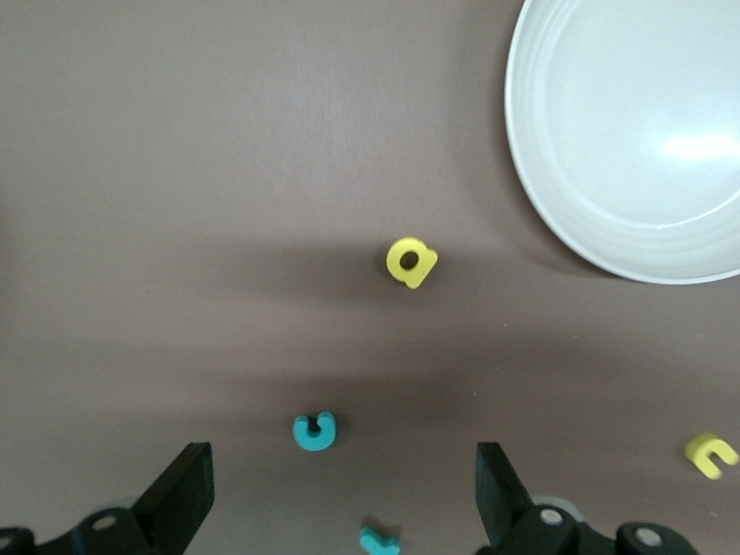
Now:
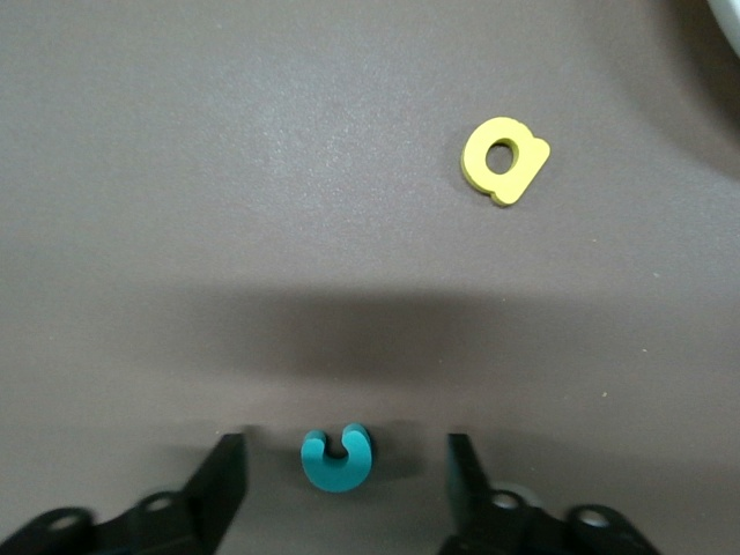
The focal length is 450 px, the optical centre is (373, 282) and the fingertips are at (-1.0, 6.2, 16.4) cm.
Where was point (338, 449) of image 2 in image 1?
[315, 426]
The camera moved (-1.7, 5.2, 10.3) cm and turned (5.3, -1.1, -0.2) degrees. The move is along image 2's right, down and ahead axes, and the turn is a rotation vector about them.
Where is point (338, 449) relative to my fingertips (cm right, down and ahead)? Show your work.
Match in image 1: (315, 426)
Lens distortion: small
With the camera's turn undone = (315, 426) rotated by (-5.3, 1.1, 0.2) degrees = (321, 473)
Shift in y = 473 - 449 = 24 px
Pixels from centre = 473 - 282 = 191 px
Depth = (focal length · move down - pixels from centre · move ahead) / shift = (450 · 5.2 - 191 · 10.3) / 24 = (2340 - 1967.3) / 24 = 372.7 / 24 = 15.5 cm
Right of the camera = (x - centre x) · depth / focal length = (338 - 373) · 15.5 / 450 = -1.2 cm
Down from the camera = (y - centre y) · depth / focal length = (449 - 282) · 15.5 / 450 = 5.8 cm
Offset = (right, down, depth) - fingertips = (-1.2, 5.8, 15.5) - (-1.0, 6.2, 16.4) = (-0.2, -0.4, -0.9) cm
Would the fingertips close on that exact spot? yes
